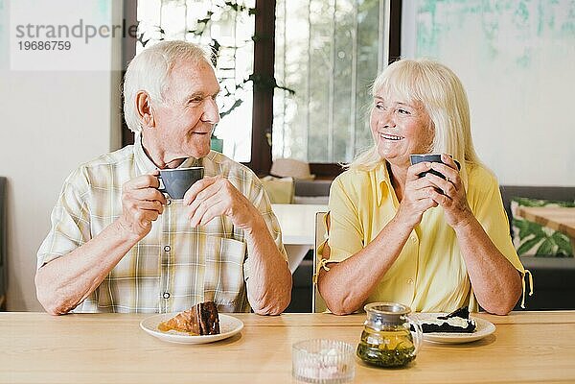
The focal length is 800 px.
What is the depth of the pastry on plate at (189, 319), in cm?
158.2
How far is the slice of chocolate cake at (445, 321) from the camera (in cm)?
162.9
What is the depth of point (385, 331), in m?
1.45
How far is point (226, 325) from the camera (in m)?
1.60
